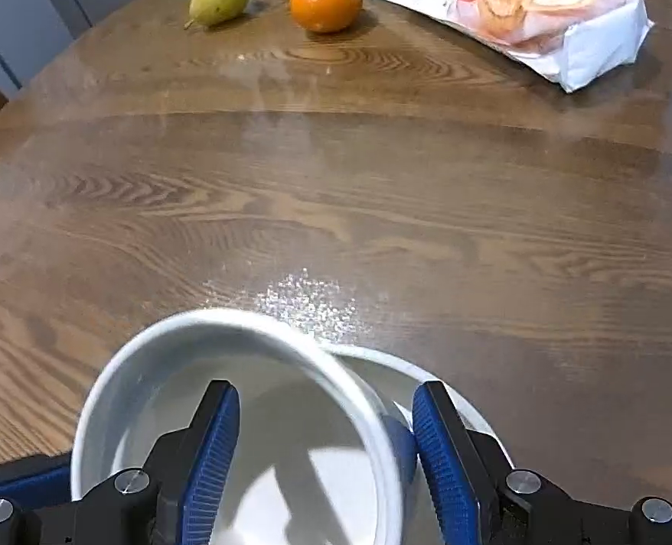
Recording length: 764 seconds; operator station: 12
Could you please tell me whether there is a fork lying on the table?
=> No, there isn't.
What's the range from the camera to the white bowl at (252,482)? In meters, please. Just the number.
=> 0.136
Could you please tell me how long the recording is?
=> 764 seconds
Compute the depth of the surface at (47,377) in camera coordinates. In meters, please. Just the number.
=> 0.242
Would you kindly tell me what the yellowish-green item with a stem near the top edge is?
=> It is a pear.
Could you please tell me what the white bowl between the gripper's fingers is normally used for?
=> Holding or serving food
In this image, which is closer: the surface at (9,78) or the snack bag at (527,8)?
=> snack bag at (527,8)
